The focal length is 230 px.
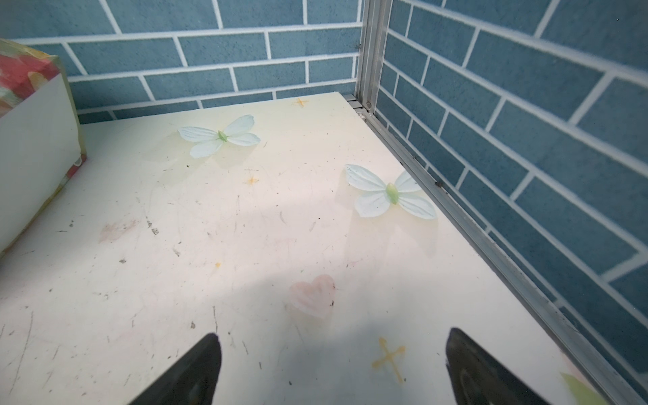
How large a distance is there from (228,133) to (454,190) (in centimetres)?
33.4

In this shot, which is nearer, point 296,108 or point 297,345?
point 297,345

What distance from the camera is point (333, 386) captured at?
0.146 m

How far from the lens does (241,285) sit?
18.6 cm

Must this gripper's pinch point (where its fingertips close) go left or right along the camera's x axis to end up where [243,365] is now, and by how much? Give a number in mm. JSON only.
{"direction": "left", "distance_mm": 56}

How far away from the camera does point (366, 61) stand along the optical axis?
41.4 cm

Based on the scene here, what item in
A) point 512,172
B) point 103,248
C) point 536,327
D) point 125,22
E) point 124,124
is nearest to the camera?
point 536,327

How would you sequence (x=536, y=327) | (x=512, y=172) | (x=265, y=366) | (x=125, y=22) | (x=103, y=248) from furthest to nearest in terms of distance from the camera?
(x=125, y=22)
(x=512, y=172)
(x=103, y=248)
(x=536, y=327)
(x=265, y=366)

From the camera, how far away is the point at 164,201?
242 millimetres

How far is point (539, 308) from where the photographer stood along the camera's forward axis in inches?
8.89

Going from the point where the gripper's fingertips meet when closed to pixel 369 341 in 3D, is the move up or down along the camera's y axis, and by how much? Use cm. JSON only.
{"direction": "down", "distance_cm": 3.7}

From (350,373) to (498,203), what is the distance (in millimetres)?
244

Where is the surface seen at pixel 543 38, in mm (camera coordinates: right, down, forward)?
(185, -138, 195)

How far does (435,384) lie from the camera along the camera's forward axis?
0.487 feet

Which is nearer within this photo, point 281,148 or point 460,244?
point 460,244

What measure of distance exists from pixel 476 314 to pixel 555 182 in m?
0.139

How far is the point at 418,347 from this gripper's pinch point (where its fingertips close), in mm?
101

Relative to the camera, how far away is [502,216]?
0.875ft

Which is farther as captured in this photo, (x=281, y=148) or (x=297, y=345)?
(x=281, y=148)

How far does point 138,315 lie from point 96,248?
0.277 feet

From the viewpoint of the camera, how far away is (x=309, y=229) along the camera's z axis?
22.6 cm

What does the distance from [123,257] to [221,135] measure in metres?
0.188

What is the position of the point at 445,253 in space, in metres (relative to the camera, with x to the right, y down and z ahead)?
(0.111, 0.038, 0.214)

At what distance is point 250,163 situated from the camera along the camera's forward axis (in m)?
0.287

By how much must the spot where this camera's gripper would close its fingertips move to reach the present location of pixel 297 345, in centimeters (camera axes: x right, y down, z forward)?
(-2.1, 3.8, 6.5)

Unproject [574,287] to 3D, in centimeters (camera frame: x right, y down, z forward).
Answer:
(23.2, 6.7, 21.2)

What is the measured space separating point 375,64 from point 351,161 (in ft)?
0.759
